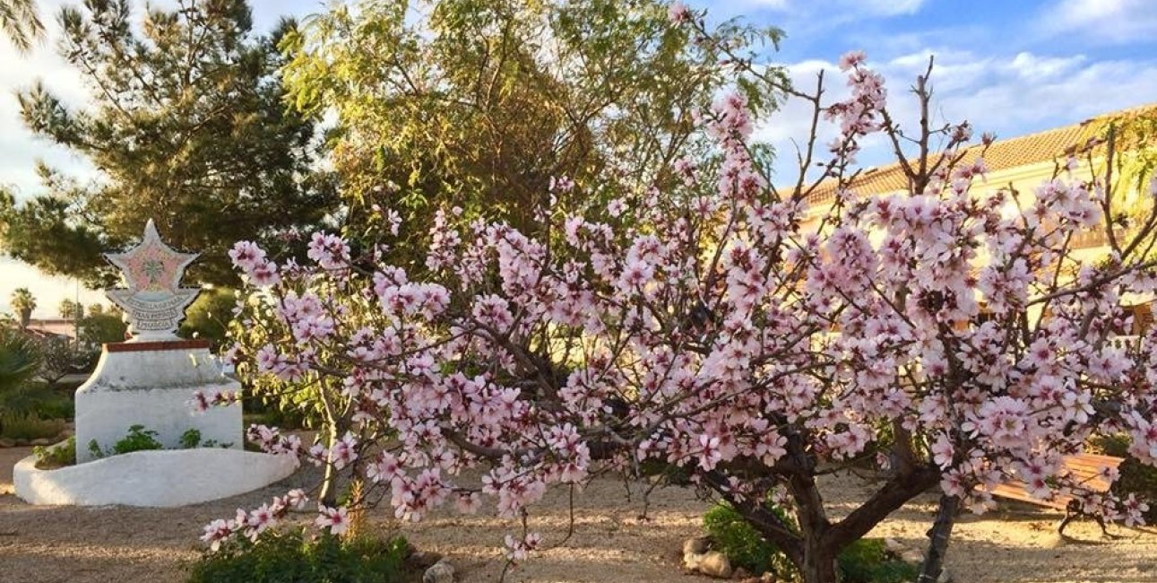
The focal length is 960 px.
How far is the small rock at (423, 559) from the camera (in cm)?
590.6
